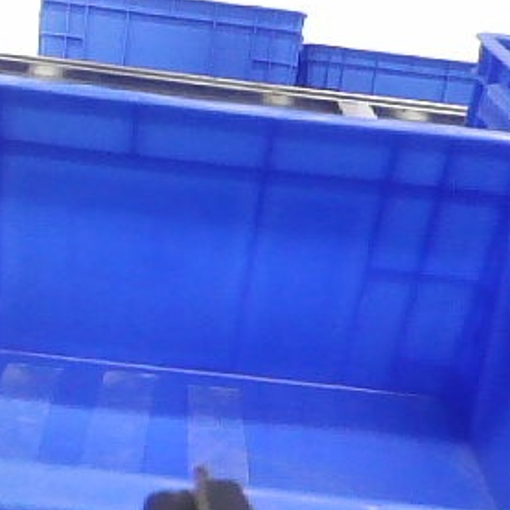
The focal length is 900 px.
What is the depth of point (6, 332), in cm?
51.8
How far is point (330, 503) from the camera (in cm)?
19.1
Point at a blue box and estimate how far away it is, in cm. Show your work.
Pixel: (129, 28)
Edge pixels: (40, 17), (298, 49)
Size in the image = √((298 - 40)² + (49 - 17)²) = 260 px
True size ≈ 41.9 cm
Depth = focal length · true size / size in the image = 900 · 41.9 / 260 = 145.0 cm
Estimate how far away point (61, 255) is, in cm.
49.5
